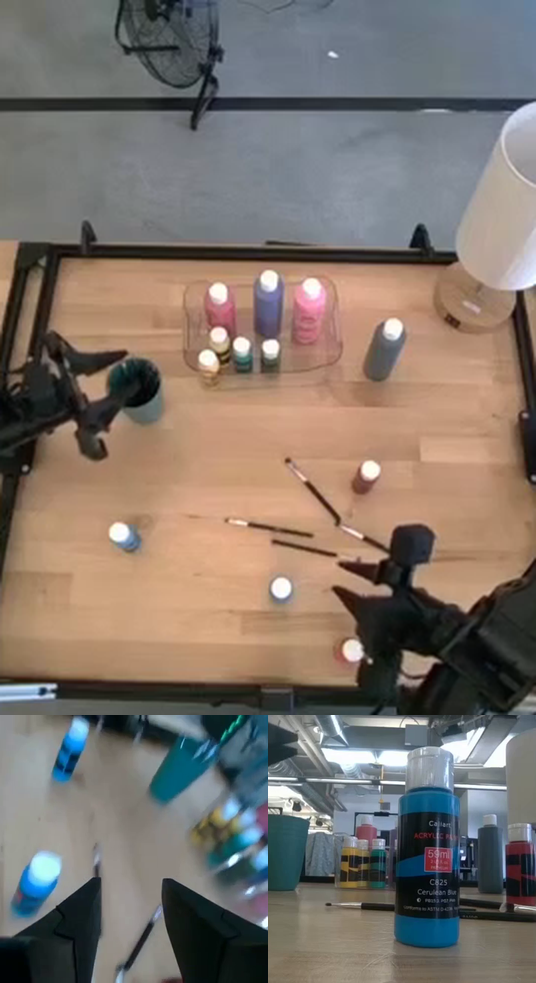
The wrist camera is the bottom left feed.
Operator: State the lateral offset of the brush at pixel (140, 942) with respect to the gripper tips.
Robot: Estimate: 1.1 inches right.
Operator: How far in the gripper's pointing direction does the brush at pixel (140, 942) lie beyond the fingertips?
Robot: 6.3 inches from the fingertips.
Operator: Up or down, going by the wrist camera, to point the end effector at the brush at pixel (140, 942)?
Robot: The gripper should go down.
